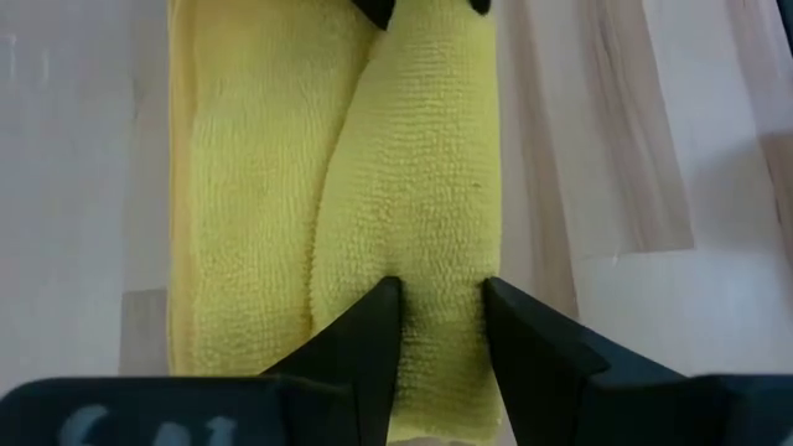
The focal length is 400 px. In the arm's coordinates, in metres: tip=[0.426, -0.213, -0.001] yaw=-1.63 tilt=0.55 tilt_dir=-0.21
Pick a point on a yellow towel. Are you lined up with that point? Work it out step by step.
Yellow towel: at (337, 183)
Spot straight below the gripper: (437, 297)
Error right in the picture: about -0.028 m
Error up in the picture: about 0.031 m
Picture right, in the arm's axes = (cos(yaw), sin(yaw)) = (cos(-1.63), sin(-1.63)) = (-0.059, -0.998)
Picture up, in the arm's axes = (-sin(yaw), cos(yaw)) = (0.998, -0.059)
Move = error right * picture right + error up * picture up = -0.028 * (-0.059, -0.998) + 0.031 * (0.998, -0.059) = (0.033, 0.026) m
Target = tip + move = (0.426, -0.213) + (0.033, 0.026) = (0.459, -0.187) m
Distance to move = sqrt(0.033^2 + 0.026^2) = 0.042 m
Lined up (within 0.02 m)? 0.042 >= 0.02, so no
